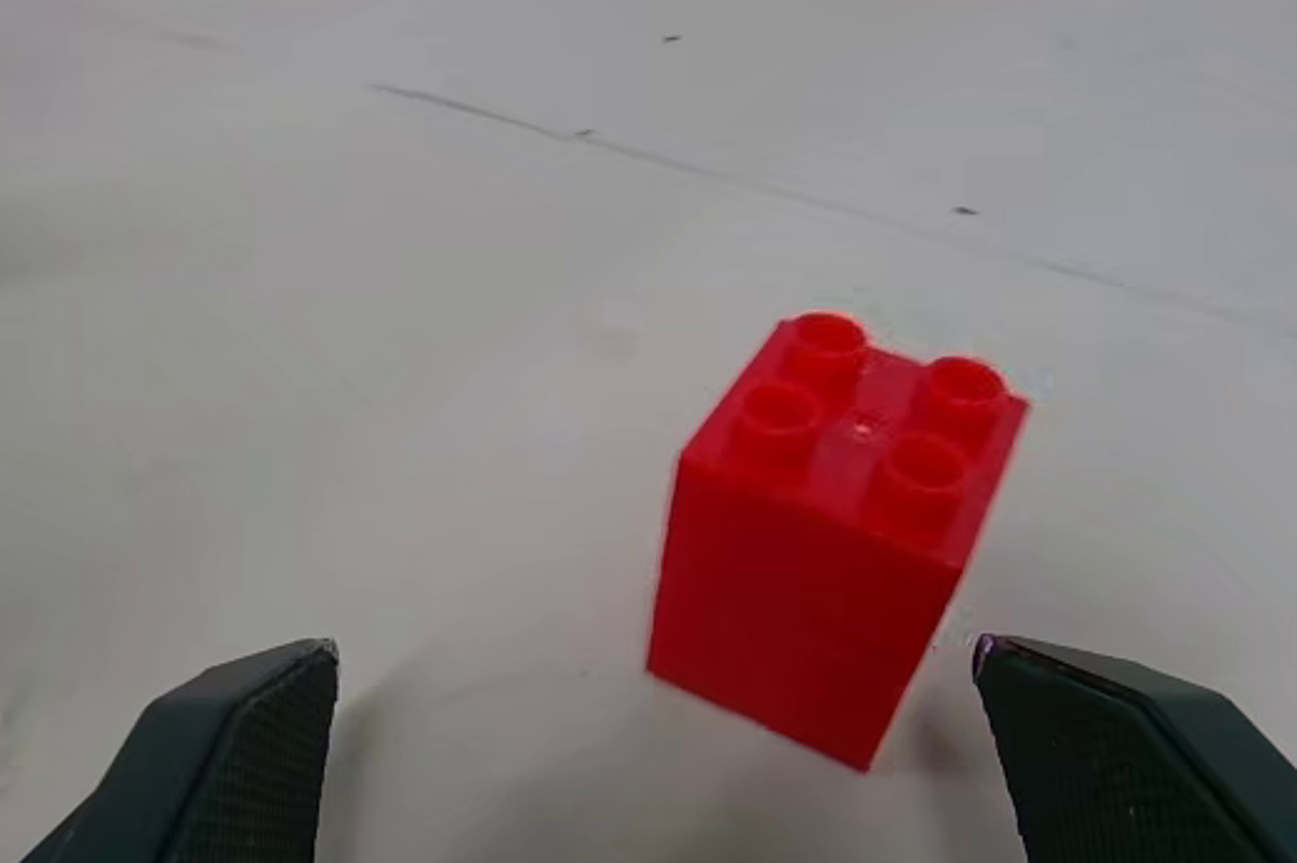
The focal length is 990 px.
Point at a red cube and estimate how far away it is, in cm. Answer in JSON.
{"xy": [836, 480], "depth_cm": 10.1}
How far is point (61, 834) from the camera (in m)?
0.065
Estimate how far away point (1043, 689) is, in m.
0.088
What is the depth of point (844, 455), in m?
0.104
